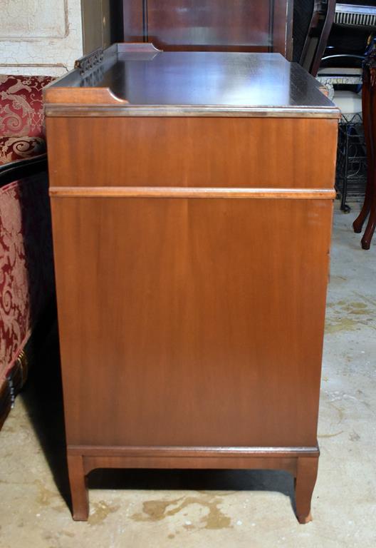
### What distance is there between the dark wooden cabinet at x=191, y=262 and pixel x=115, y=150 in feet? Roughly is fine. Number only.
1

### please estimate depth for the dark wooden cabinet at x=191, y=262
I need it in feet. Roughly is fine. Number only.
7

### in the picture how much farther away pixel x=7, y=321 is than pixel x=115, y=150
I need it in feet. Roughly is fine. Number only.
2

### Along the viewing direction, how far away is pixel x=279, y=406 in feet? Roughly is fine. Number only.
7

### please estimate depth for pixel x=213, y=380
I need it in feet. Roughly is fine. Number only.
7

